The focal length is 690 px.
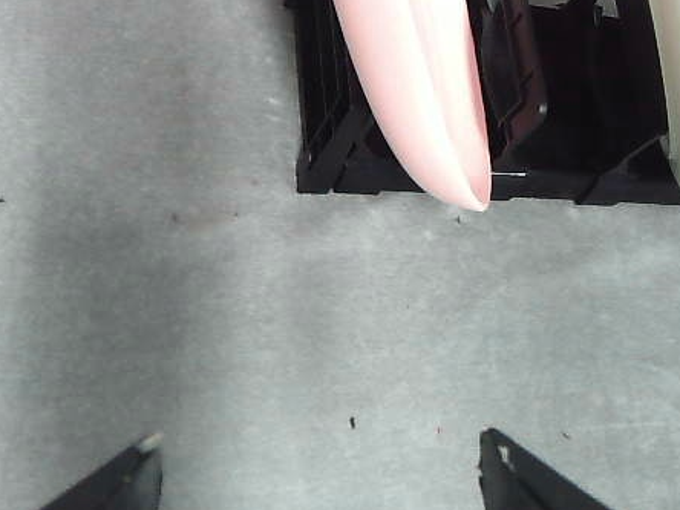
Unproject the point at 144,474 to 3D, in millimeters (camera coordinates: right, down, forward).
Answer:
(-31, 35, 109)

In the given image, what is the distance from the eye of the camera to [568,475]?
33.3 cm

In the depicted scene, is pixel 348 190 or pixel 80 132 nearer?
pixel 80 132

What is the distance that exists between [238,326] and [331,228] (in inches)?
2.70

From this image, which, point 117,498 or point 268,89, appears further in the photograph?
point 268,89

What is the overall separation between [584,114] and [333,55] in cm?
15.6

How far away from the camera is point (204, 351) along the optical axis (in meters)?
0.300

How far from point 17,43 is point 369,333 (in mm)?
210

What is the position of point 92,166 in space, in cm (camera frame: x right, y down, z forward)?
(-11.1, -4.0, 31.3)

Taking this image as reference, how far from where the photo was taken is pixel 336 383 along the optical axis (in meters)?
0.314

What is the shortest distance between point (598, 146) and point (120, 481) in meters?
0.334

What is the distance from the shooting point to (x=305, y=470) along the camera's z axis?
29.6 centimetres

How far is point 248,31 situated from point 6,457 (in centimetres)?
23.2

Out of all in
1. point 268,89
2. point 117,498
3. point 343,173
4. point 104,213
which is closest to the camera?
point 117,498

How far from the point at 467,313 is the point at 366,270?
5.6cm

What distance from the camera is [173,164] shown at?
32.5 centimetres

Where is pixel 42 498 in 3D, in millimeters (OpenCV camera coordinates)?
(-114, 94, 262)

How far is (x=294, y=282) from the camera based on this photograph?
0.324 meters

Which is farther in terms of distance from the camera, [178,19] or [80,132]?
[178,19]

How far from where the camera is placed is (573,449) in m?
0.338

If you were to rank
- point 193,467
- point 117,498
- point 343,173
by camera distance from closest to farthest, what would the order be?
point 117,498
point 193,467
point 343,173

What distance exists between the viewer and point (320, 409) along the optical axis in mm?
308

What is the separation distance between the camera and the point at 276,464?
0.294m
